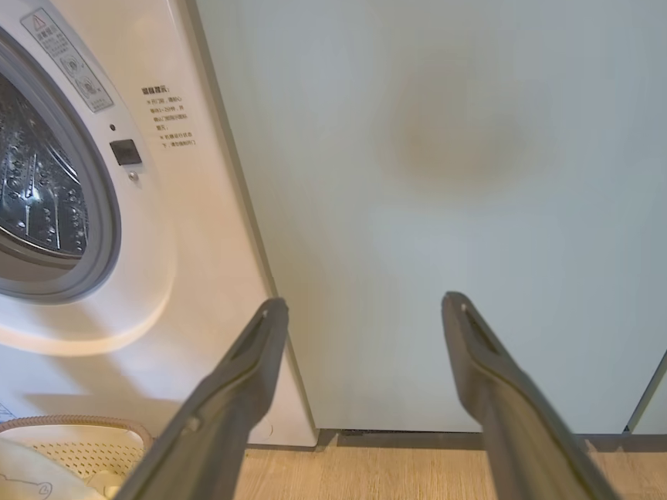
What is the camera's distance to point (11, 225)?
494 mm

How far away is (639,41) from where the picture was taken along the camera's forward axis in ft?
0.749

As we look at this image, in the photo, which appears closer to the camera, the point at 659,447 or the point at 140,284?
the point at 140,284

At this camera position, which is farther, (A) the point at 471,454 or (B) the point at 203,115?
(A) the point at 471,454

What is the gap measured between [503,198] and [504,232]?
0.108 ft

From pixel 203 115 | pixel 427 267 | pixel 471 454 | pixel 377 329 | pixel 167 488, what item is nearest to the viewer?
pixel 167 488

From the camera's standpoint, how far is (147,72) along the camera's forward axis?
29.0 cm

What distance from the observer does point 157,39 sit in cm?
27.7

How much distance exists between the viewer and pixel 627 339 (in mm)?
363

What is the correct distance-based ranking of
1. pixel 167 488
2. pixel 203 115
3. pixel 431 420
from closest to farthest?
pixel 167 488 < pixel 203 115 < pixel 431 420

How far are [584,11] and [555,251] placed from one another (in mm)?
186

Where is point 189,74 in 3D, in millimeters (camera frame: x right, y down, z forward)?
(-105, -129, 287)

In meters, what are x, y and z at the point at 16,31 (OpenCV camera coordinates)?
(-0.248, -0.172, 0.306)

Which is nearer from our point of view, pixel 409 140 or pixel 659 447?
pixel 409 140

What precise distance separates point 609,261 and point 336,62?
0.946 ft

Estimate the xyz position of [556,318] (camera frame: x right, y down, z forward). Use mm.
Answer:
(225, 69, 362)

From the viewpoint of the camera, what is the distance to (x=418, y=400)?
0.462m

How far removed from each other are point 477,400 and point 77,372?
611 mm

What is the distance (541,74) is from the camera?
24.9 centimetres

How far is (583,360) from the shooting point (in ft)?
1.272

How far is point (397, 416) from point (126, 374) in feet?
1.194

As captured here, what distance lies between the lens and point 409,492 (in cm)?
51.3

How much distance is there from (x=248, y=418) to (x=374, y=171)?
251 mm
